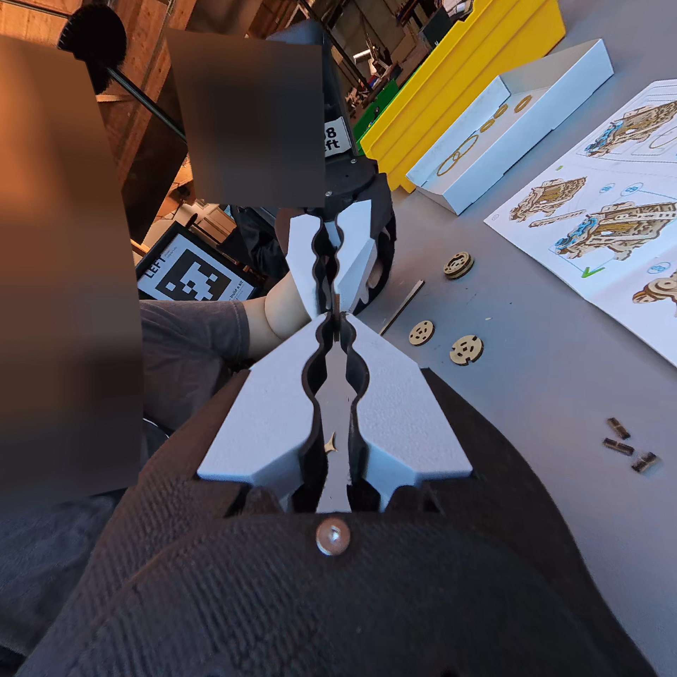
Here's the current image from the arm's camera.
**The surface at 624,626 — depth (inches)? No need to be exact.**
The surface at 624,626 appears at a camera distance of 4 in.

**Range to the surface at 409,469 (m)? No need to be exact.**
The range from the camera to the surface at 409,469 is 0.06 m.

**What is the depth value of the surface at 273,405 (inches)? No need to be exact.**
The depth of the surface at 273,405 is 3 in.

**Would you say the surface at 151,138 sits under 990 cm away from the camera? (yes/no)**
yes

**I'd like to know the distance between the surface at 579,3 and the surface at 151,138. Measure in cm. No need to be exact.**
Taking depth into account, the surface at 579,3 and the surface at 151,138 are 585 cm apart.

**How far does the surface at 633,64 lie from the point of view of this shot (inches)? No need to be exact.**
In camera coordinates, the surface at 633,64 has a depth of 10 in.

